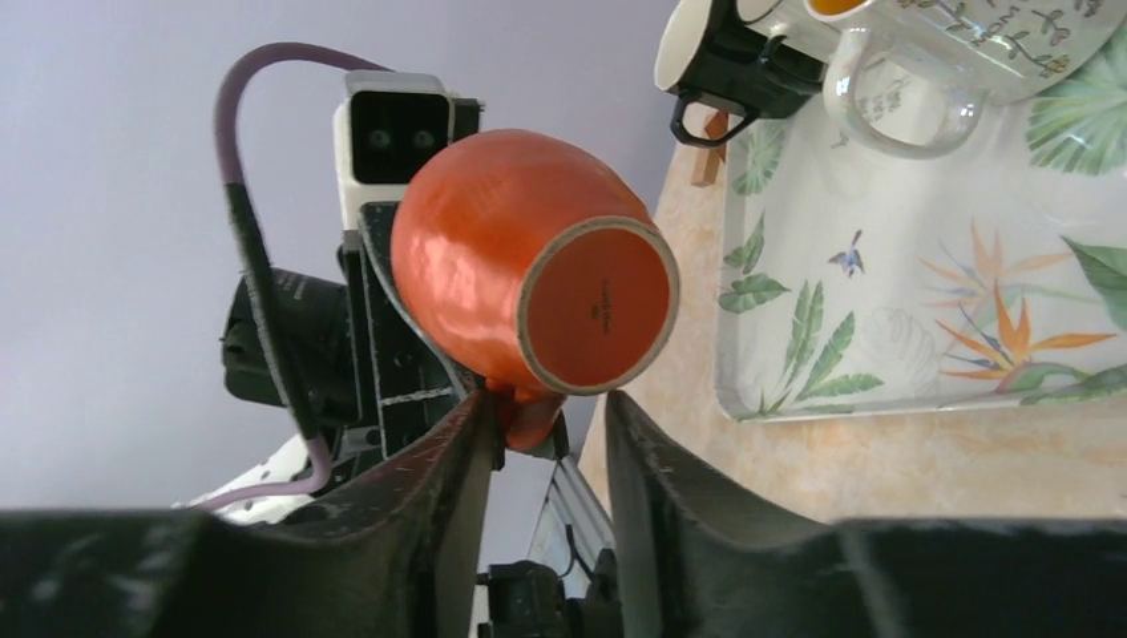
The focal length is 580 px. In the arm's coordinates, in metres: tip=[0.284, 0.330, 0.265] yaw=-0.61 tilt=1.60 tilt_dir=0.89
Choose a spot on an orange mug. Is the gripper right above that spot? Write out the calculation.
Orange mug: at (537, 282)
Spot straight below the gripper: (548, 402)
Gap right in the image ≈ 0.046 m
Gap up in the image ≈ -0.010 m (measured in the arm's xy plane; from this camera angle, the point appears above the landing spot)
Image right, in the arm's axes = (cos(yaw), sin(yaw)) = (cos(-0.61), sin(-0.61)) = (0.820, -0.573)
Image up, in the arm's axes = (-sin(yaw), cos(yaw)) = (0.573, 0.820)
Move = gap right * image right + gap up * image up = 0.046 * (0.820, -0.573) + (-0.010) * (0.573, 0.820) = (0.032, -0.035) m
Goal = tip + move = (0.284, 0.330) + (0.032, -0.035) = (0.316, 0.295) m
Distance to move = sqrt(0.032^2 + (-0.035)^2) = 0.047 m
Lined up (within 0.02 m)? 0.047 >= 0.02, so no
